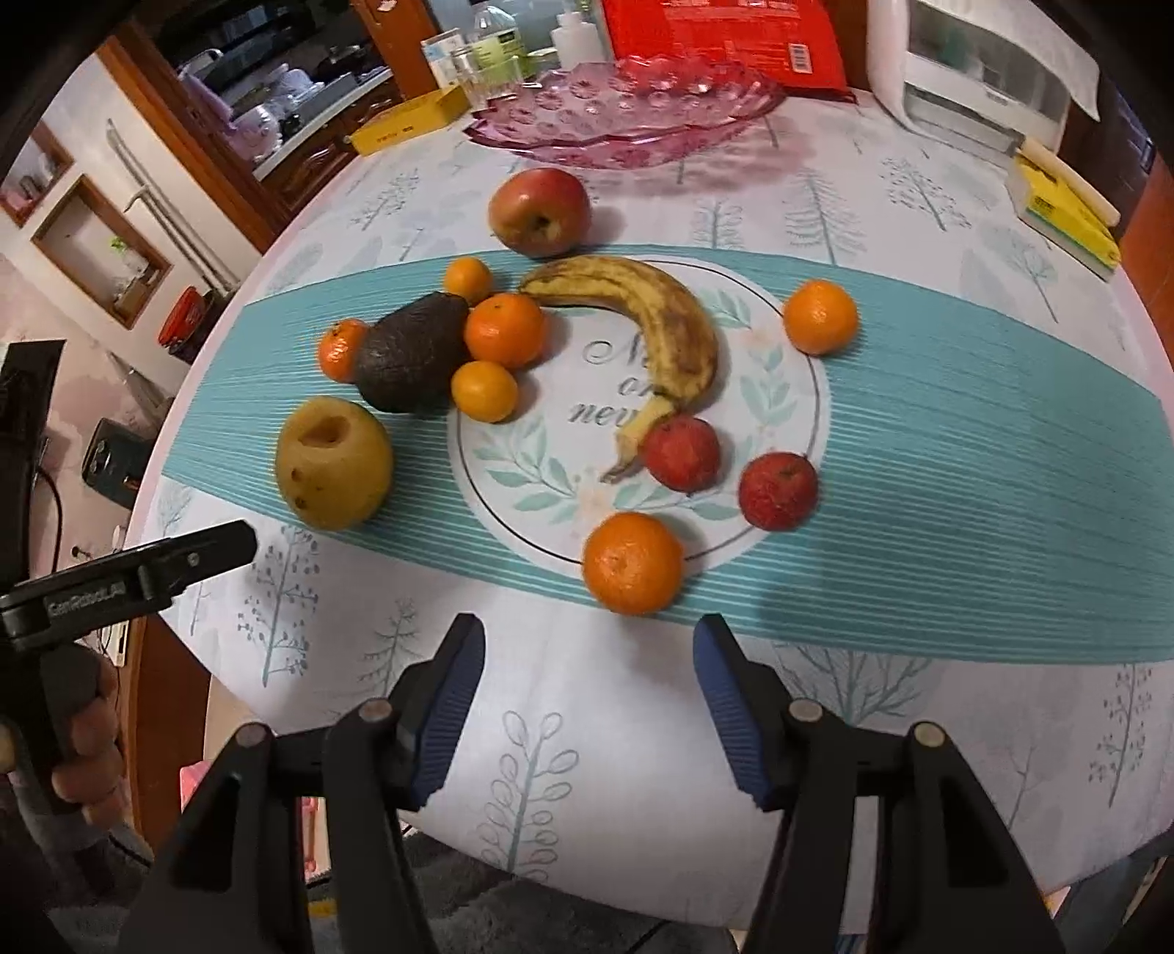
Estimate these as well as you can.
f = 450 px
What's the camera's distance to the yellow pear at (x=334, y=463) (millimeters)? 190mm
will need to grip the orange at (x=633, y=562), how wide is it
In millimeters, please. 39mm
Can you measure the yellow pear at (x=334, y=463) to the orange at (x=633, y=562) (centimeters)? 14.6cm
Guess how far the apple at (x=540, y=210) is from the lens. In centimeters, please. 23.0cm
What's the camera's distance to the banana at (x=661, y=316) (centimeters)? 20.2cm
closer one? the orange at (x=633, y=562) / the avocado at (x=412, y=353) The orange
